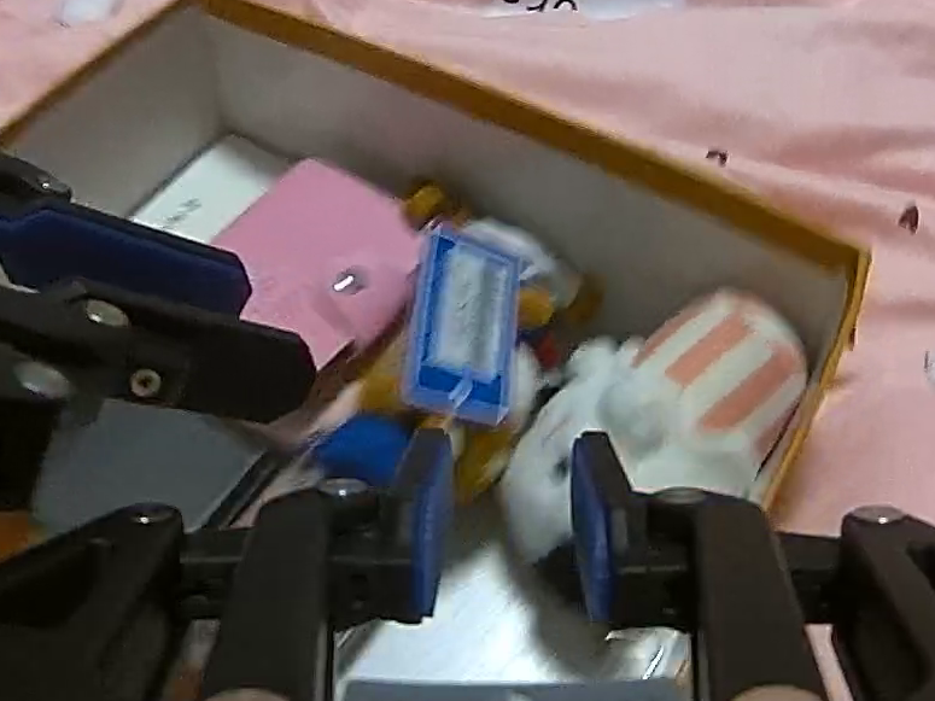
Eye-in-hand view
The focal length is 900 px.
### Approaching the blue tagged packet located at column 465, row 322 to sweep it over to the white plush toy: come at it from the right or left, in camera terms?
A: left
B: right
A

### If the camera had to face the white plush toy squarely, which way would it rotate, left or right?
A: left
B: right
B

